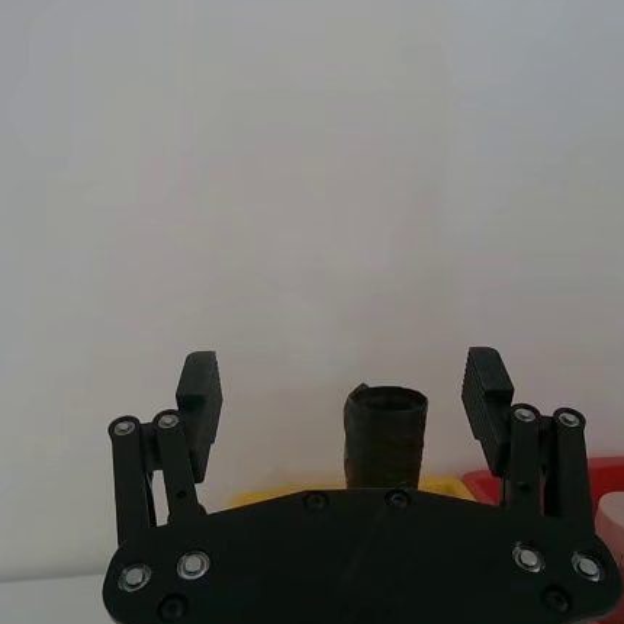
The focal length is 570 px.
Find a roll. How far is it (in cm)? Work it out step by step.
Location: (383, 436)
Edge pixels: (344, 436), (424, 436)
Span in pixels = 424 - 344 = 80 px
Real span ~ 4.6 cm
Depth = focal length * real span / span in pixels = 570 * 4.6 / 80 = 32.8 cm
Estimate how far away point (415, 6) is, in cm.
39.5
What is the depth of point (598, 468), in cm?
48.9
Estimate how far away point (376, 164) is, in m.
0.42
